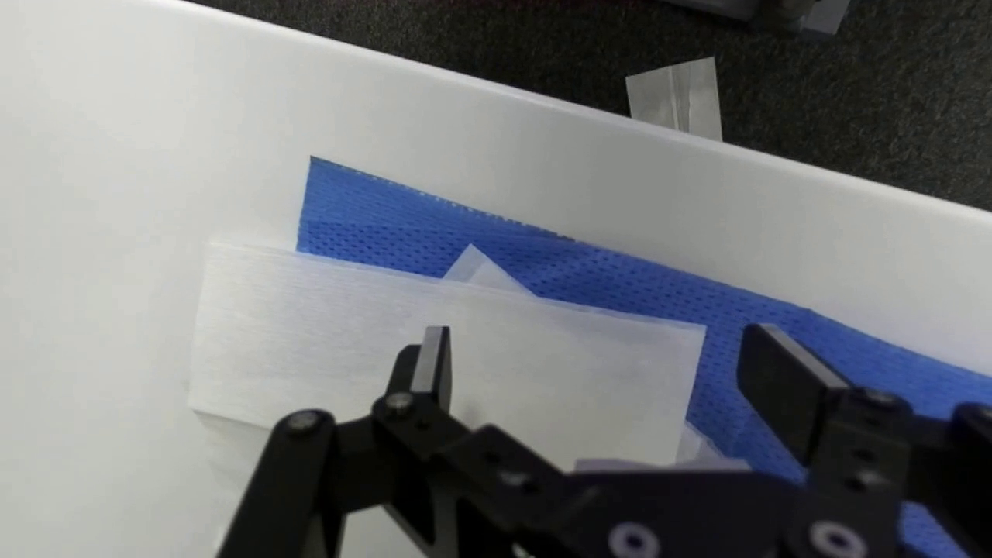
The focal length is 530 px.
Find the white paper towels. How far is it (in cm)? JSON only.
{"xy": [573, 379], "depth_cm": 19.2}
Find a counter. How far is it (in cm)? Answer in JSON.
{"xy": [116, 178], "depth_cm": 24.3}
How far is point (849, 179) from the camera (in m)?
0.170
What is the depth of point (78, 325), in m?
0.270
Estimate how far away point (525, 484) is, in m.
0.085
